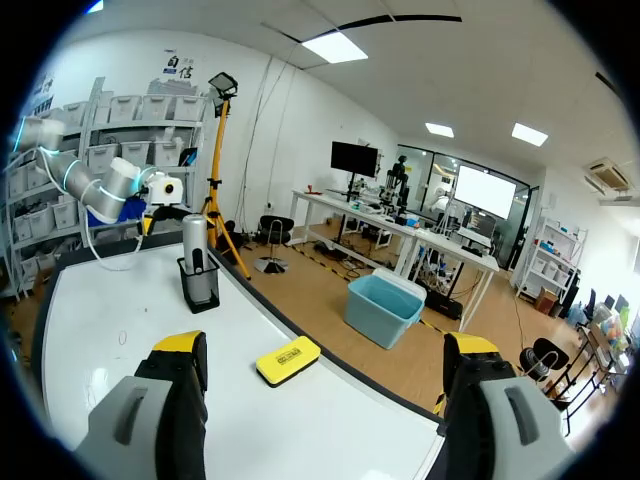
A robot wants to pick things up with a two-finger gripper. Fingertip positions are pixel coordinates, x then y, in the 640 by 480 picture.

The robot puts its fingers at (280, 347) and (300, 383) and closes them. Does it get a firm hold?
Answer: Yes

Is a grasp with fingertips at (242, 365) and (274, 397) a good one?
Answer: No

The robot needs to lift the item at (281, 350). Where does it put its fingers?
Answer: [[277, 347], [311, 377]]

